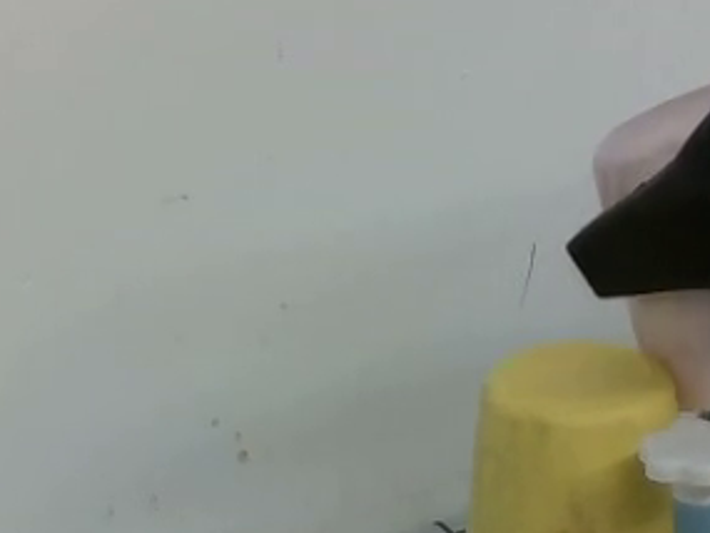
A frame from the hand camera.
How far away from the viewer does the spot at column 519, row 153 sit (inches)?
The depth is 25.8 in.
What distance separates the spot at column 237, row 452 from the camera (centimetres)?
Its depth is about 63.8 cm.
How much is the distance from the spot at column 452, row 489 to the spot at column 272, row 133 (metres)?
That's roughly 0.195 m.
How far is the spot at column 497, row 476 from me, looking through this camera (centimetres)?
Roughly 46.7 cm from the viewpoint.
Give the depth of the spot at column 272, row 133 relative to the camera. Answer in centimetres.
Roughly 60.1 cm from the viewpoint.
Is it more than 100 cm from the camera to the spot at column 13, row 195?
no
